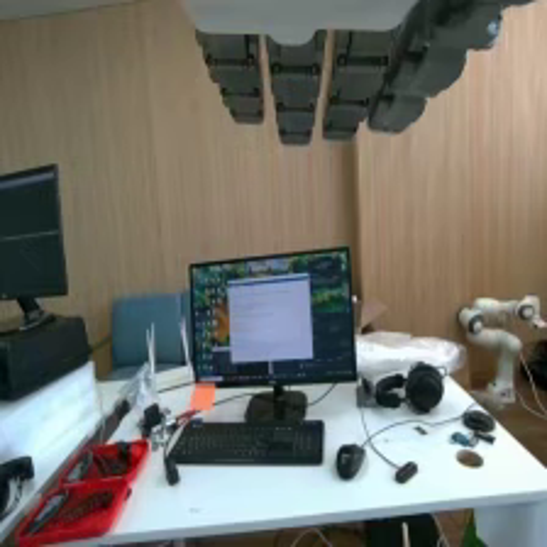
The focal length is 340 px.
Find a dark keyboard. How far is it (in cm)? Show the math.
Pixel: (272, 443)
Edges: (177, 443), (321, 443)
Size in the image = 321 - 177 = 144 px
Real size: about 42.5 cm
Distance = focal length * real size / size in the image = 340 * 42.5 / 144 = 100.3 cm
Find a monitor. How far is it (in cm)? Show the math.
Pixel: (277, 321)
Edges: (195, 339), (353, 330)
Size in the image = sqrt((353 - 195)^2 + (339 - 330)^2) = 158 px
Real size: about 52.3 cm
Distance = focal length * real size / size in the image = 340 * 52.3 / 158 = 112.5 cm
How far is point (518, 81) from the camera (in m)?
2.616
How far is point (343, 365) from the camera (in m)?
1.053
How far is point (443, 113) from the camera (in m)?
2.580
